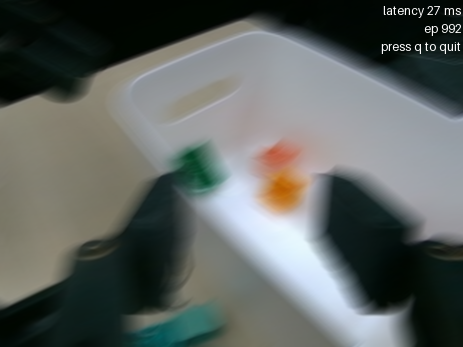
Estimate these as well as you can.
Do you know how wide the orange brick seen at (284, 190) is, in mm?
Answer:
Close to 33mm.
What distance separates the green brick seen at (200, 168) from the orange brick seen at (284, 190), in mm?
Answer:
About 92mm.
